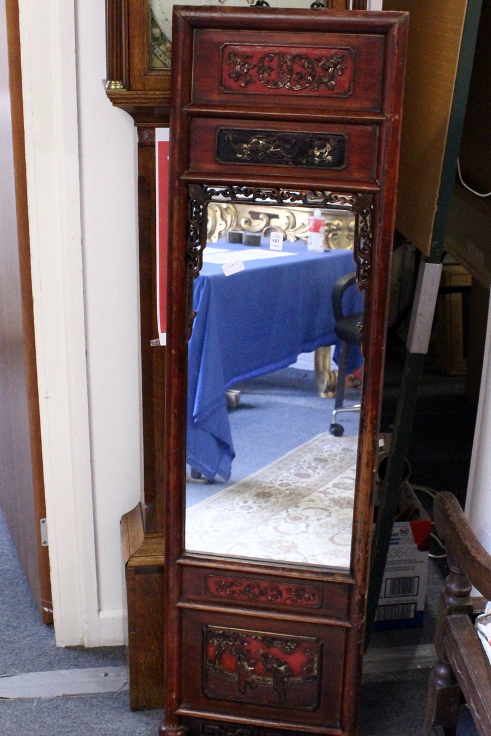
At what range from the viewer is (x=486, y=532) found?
2.01 m

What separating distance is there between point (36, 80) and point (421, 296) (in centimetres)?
94

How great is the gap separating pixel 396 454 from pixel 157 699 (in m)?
0.79

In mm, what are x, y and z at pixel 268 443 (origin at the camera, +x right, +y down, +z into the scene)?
(46, 150, 1866)

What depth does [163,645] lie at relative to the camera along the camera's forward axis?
212 centimetres

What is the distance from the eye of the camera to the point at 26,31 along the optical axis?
6.34 feet

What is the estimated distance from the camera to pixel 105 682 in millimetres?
2263

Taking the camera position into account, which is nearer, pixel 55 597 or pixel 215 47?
pixel 215 47

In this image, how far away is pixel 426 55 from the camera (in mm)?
2079

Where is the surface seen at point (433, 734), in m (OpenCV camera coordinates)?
(0.39, 0.76, 1.96)

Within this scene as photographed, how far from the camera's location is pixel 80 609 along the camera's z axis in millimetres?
2364

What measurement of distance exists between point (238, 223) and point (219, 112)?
0.21m

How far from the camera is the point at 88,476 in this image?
226cm

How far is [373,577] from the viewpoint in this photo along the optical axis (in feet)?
7.41

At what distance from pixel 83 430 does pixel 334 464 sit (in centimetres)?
68

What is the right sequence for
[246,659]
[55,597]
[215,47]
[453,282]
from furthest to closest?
[453,282], [55,597], [246,659], [215,47]

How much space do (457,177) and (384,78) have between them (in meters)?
1.11

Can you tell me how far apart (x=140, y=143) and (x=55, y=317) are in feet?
1.57

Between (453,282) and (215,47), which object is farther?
(453,282)

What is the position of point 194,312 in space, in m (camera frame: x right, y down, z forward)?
(-0.10, -0.11, 1.79)

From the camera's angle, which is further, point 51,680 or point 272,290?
point 51,680

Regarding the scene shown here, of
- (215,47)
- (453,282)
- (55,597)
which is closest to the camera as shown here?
(215,47)

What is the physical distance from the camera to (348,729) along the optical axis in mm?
1973
